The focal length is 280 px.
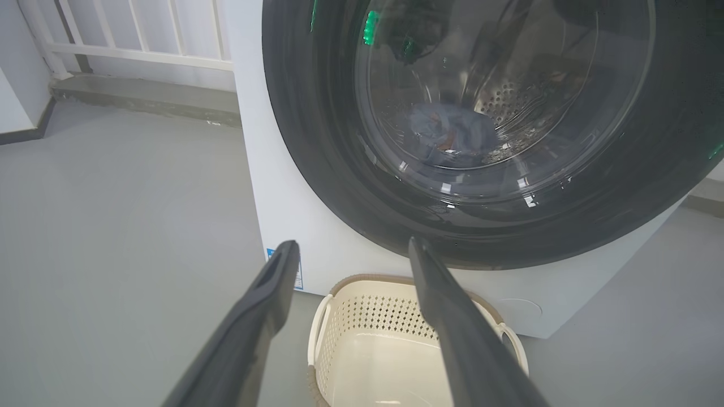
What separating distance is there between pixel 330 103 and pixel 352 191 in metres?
0.111

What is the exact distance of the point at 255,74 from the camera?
12.92 inches

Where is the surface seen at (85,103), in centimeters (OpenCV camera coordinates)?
(-115.4, -38.0, 108.1)

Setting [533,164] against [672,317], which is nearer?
[533,164]

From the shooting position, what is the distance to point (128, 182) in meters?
0.765

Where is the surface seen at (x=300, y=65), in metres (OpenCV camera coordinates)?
(-0.066, -0.133, 0.284)

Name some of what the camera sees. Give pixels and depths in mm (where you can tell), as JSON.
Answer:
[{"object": "white railing", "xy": [141, 34], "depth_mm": 943}, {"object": "clothes", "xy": [447, 132]}]

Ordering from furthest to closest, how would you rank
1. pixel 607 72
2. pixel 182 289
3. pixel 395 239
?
1. pixel 182 289
2. pixel 395 239
3. pixel 607 72

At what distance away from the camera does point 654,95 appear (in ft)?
0.808

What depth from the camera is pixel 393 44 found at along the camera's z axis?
303 millimetres

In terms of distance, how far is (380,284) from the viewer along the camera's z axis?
0.465 meters

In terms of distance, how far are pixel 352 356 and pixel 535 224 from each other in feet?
1.210

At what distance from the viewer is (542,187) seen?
0.338 meters

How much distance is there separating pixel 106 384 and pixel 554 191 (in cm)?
68.8

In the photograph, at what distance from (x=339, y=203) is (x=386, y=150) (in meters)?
0.094

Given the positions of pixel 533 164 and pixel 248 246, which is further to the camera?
pixel 248 246

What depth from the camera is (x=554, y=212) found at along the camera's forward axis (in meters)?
0.324

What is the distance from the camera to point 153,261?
58.6 cm
